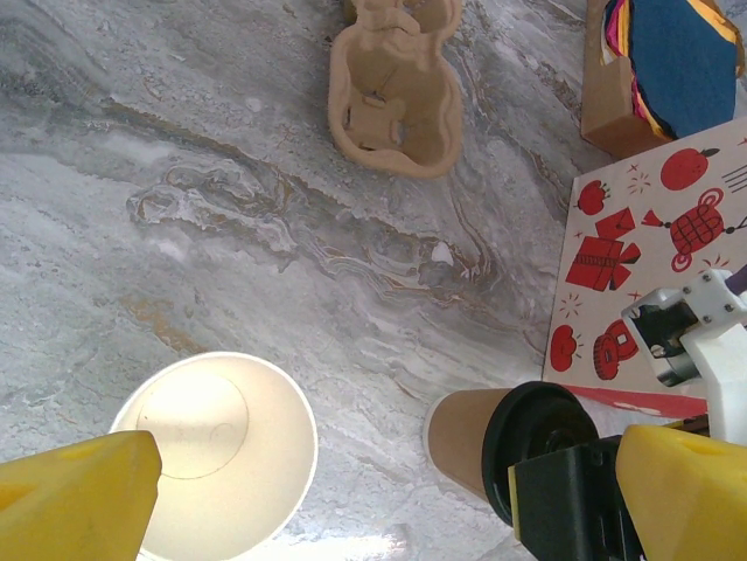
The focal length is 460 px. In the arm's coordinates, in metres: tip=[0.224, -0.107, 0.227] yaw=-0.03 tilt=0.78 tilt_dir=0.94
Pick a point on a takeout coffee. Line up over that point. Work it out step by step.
Takeout coffee: at (466, 438)
Going straight down, the gripper lands at: (217, 392)
Error right in the image: about 0.148 m
Error up in the image: about -0.031 m
Image right, in the arm's axes = (cos(yaw), sin(yaw)) = (cos(-0.03), sin(-0.03)) = (1.000, -0.030)
Image up, in the arm's axes = (-sin(yaw), cos(yaw)) = (0.030, 1.000)
Move = error right * image right + error up * image up = 0.148 * (1.000, -0.030) + (-0.031) * (0.030, 1.000) = (0.147, -0.035) m
New position = tip + move = (0.224, -0.107) + (0.147, -0.035) = (0.371, -0.142) m
Length of the move = sqrt(0.147^2 + (-0.035)^2) = 0.151 m
Lined up to begin with (within 0.02 m)? 0.151 >= 0.02, so no
